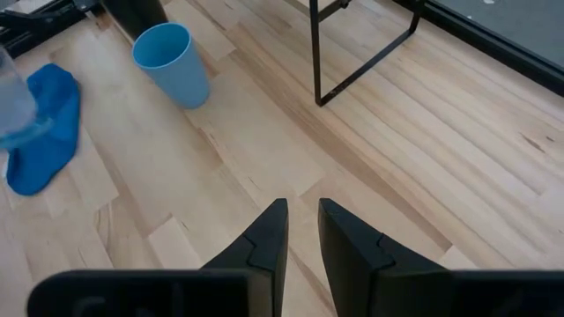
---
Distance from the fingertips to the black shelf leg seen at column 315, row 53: 26 cm.
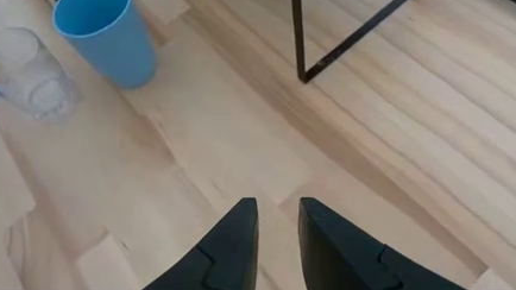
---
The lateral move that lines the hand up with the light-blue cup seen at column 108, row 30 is 14 cm left.
